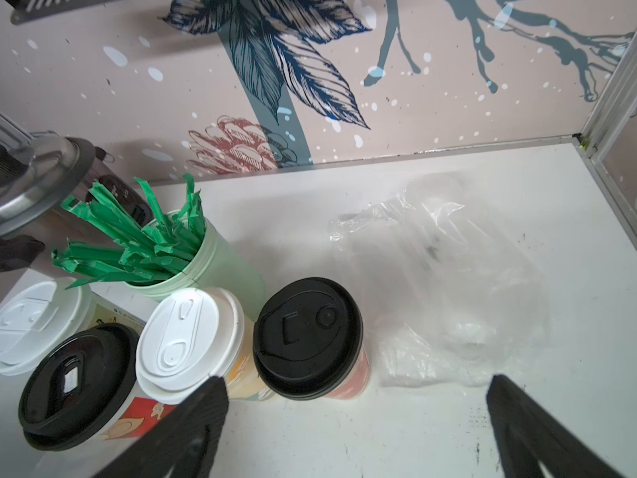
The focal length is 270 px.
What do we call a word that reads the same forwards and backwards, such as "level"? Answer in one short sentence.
It is called a palindrome.
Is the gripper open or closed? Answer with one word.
Open
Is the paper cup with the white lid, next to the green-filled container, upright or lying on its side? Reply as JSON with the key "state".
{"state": "upright"}
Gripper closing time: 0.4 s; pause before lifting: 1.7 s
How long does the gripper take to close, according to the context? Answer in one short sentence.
The gripper takes 0.4 s to close.
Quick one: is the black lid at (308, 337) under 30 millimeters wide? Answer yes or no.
No.
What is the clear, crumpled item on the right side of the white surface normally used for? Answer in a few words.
Holding or carrying things
